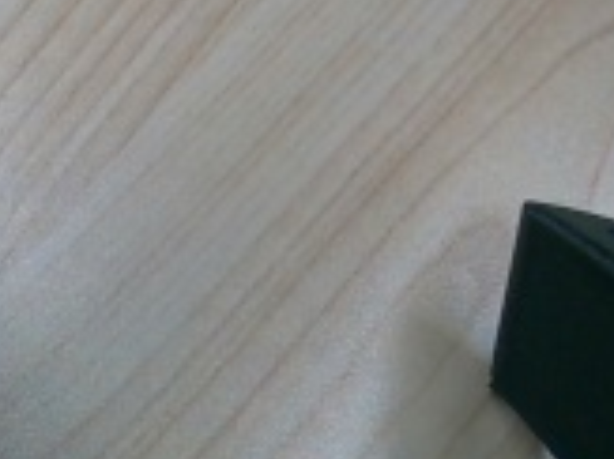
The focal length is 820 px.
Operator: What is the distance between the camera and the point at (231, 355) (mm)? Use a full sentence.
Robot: The point at (231, 355) appears at a camera distance of 104 mm.
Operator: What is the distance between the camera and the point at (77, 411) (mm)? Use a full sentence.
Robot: The point at (77, 411) appears at a camera distance of 97 mm.
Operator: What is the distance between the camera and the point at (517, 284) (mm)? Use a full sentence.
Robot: The point at (517, 284) appears at a camera distance of 91 mm.
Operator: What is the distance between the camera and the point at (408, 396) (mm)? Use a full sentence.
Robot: The point at (408, 396) appears at a camera distance of 107 mm.
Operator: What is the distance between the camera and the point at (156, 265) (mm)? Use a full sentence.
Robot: The point at (156, 265) appears at a camera distance of 108 mm.
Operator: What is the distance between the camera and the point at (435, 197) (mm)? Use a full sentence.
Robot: The point at (435, 197) appears at a camera distance of 121 mm.
